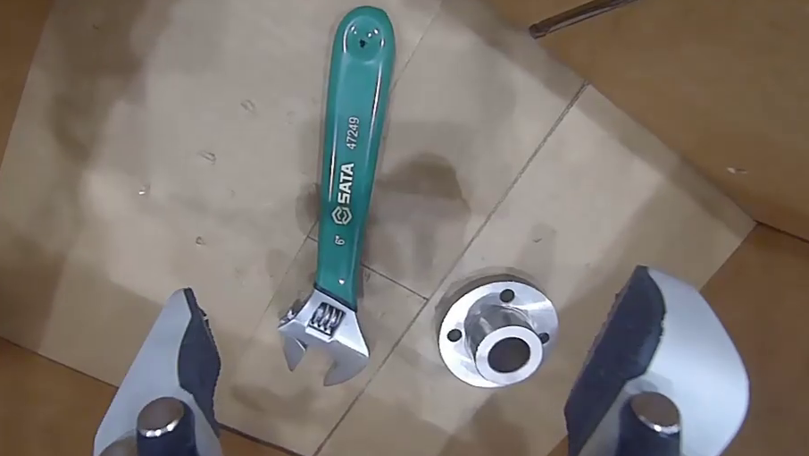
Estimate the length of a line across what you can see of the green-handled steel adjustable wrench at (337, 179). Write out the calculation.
Actual span: about 13.4 cm
Edges: (323, 347), (352, 11)
Span in pixels = sqrt((352 - 323)^2 + (347 - 11)^2) = 337 px
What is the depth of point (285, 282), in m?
0.187
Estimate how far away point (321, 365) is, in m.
0.203
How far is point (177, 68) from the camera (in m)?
0.153
